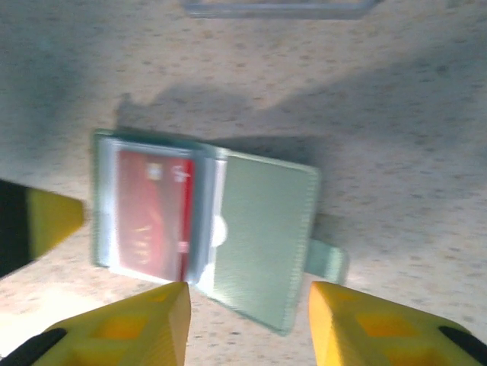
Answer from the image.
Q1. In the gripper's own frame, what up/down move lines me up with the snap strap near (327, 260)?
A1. Down: 0.051 metres.

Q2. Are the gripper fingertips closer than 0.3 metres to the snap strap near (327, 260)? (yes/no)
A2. Yes.

